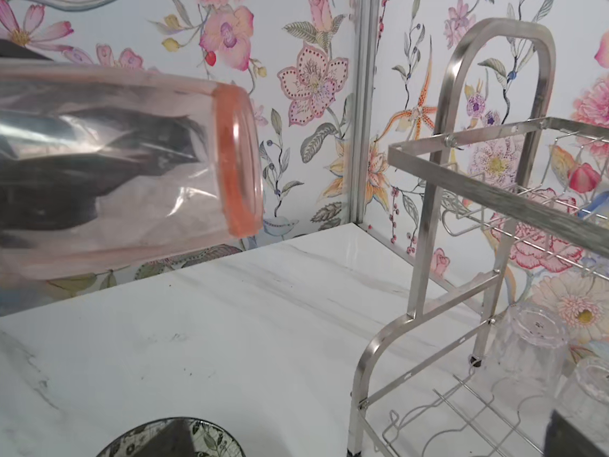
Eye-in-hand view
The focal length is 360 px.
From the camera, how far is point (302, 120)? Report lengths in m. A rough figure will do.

The camera is 0.79 m from point (302, 120).

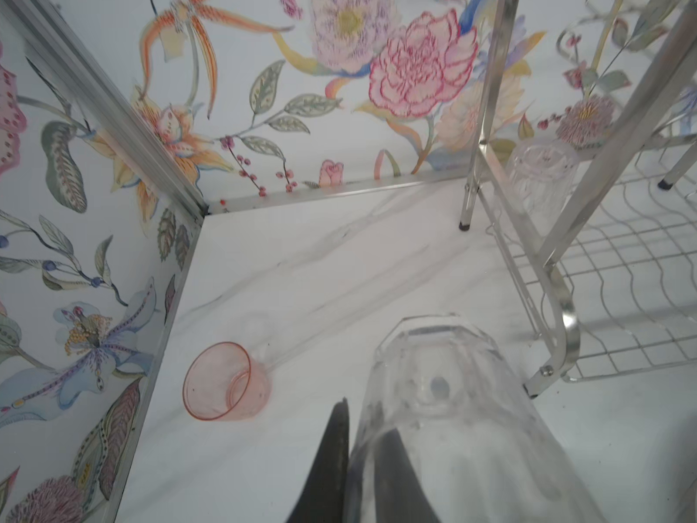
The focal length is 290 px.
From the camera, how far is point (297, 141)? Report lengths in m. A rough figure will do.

The camera is 0.51 m from point (297, 141).

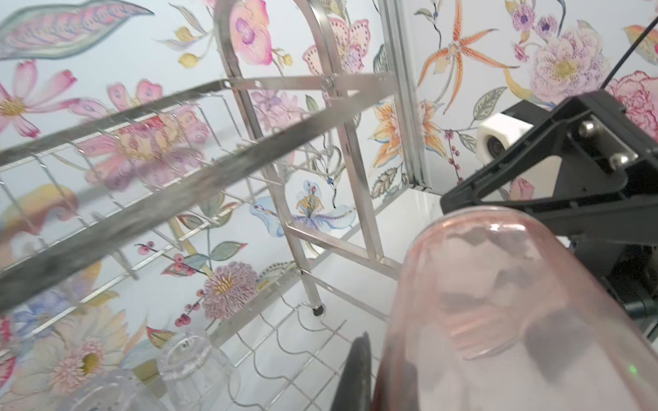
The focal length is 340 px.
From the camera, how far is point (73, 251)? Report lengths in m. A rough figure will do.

The camera is 0.13 m from point (73, 251).

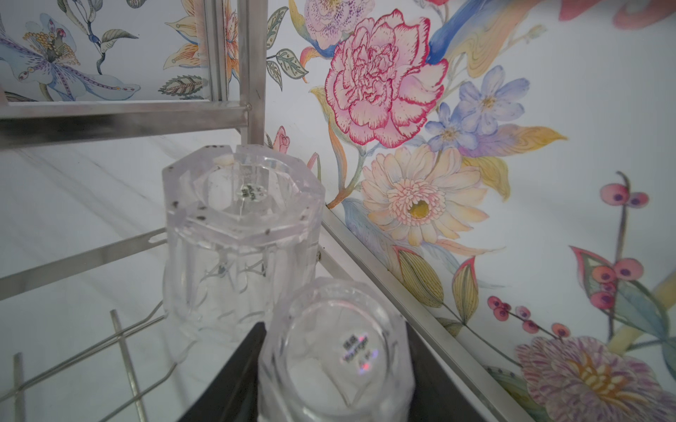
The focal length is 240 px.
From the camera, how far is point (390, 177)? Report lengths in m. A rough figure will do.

The camera is 0.27 m from point (390, 177).

